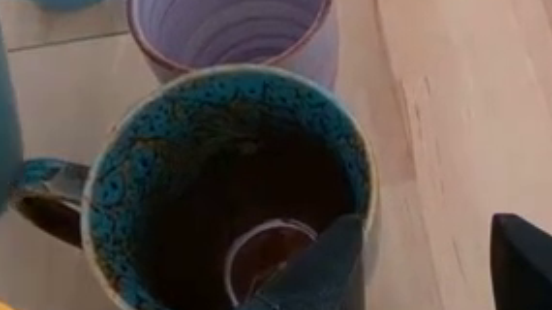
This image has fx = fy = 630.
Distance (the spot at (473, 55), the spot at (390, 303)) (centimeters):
17.5
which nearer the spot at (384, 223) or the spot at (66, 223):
spot at (66, 223)
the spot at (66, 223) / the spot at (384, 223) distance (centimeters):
17.7
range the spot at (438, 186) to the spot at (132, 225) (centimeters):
19.5
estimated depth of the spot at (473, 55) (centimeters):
40.5
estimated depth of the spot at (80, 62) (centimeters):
45.0
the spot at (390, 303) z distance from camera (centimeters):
34.2
